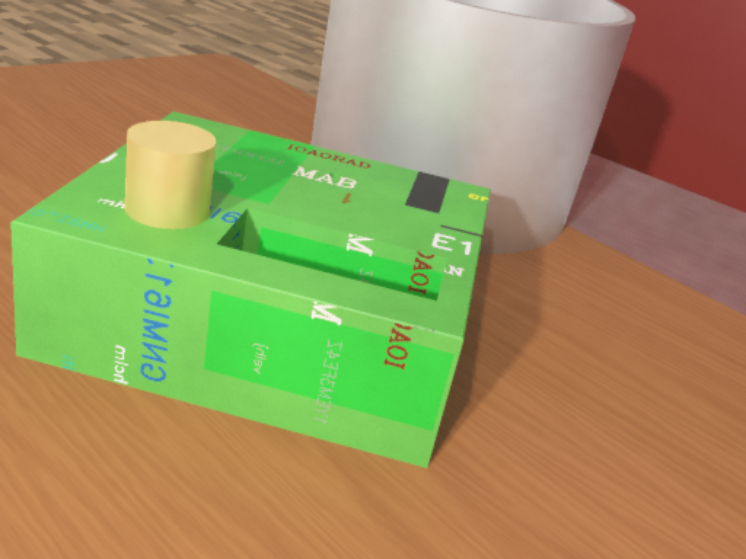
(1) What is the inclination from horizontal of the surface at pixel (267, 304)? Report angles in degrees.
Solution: 90 deg.
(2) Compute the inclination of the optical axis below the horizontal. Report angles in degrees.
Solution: 29 deg.
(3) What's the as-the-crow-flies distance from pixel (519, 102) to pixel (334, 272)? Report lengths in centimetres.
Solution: 14 cm.
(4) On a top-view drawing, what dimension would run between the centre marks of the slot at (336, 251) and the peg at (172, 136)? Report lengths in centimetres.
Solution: 6 cm.
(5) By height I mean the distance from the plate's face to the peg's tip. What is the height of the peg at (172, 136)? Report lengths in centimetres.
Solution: 3 cm.
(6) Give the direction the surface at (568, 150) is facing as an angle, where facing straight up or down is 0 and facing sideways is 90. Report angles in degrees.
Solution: 89 deg.
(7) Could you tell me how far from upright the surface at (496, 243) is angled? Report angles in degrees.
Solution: 2 deg.
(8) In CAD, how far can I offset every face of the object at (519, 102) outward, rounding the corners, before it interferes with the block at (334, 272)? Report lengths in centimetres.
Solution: 4 cm.
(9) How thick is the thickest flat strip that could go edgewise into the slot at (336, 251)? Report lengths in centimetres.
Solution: 3 cm.
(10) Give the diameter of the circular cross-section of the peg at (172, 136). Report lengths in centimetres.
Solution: 3 cm.
